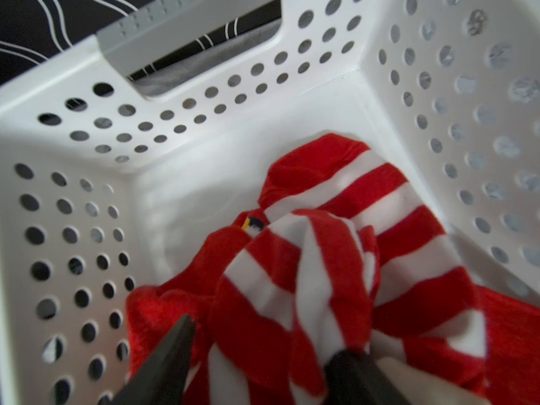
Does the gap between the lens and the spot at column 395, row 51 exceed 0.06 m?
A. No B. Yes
B.
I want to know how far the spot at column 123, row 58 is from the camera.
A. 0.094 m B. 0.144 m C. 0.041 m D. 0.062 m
A.
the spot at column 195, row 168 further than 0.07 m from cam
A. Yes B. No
A.
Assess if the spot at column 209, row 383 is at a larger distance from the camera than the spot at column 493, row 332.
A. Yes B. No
B.
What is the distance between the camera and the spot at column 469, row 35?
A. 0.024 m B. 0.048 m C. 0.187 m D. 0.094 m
D.
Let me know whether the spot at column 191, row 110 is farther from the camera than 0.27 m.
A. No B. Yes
A.
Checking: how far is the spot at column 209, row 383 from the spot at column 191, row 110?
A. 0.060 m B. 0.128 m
B.
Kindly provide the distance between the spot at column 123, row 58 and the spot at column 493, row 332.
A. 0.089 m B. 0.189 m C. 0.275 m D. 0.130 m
B.
